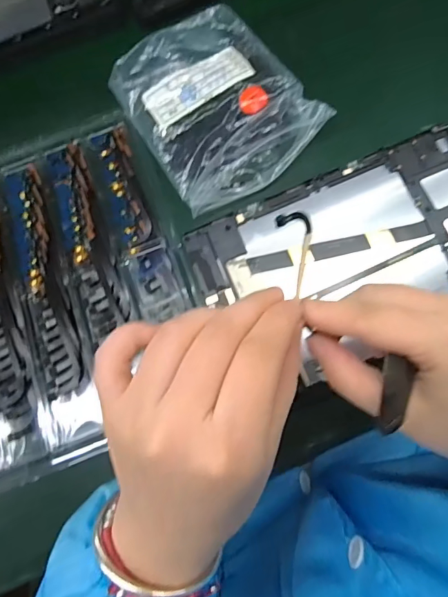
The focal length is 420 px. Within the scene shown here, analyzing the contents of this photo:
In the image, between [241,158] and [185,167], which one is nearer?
[241,158]

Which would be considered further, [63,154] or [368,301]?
[63,154]

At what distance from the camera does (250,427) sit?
153 millimetres

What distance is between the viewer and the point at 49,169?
377 mm

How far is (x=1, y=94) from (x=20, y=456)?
1.047ft

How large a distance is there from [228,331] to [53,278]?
239 mm

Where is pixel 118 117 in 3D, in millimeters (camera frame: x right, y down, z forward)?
(-96, -169, 380)

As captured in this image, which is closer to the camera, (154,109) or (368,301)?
(368,301)

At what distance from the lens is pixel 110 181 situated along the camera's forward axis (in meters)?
0.373

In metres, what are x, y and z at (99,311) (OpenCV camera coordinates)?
(-0.097, 0.007, 0.351)

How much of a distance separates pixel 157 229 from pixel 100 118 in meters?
0.123

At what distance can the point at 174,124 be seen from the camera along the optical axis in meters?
0.358

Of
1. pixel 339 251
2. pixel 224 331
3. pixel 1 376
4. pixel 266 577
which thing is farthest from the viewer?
pixel 266 577

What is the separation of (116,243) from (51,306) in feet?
0.233

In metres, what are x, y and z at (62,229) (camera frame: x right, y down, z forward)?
(-0.134, -0.061, 0.365)

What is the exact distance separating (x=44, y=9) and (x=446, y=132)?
1.290ft

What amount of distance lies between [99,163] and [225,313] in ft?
0.861

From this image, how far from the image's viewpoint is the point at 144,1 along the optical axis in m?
0.385

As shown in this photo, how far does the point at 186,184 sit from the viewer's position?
0.358 metres

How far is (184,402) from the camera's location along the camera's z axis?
157mm

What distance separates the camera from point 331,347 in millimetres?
193

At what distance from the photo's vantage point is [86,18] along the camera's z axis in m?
0.390

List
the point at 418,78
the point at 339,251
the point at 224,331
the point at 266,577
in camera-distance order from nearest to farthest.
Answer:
1. the point at 224,331
2. the point at 339,251
3. the point at 266,577
4. the point at 418,78
